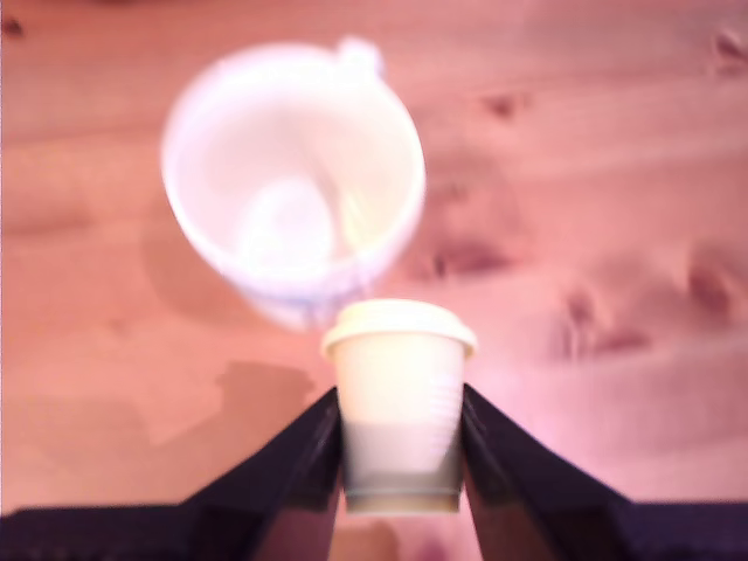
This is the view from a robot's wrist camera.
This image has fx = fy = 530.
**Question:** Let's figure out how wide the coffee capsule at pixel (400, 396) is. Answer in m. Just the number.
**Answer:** 0.027

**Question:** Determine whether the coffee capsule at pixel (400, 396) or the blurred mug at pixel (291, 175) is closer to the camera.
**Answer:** coffee capsule

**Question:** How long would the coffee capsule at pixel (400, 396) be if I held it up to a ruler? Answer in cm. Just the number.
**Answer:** 4.3

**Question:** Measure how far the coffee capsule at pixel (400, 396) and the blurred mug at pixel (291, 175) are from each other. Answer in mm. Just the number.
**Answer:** 161

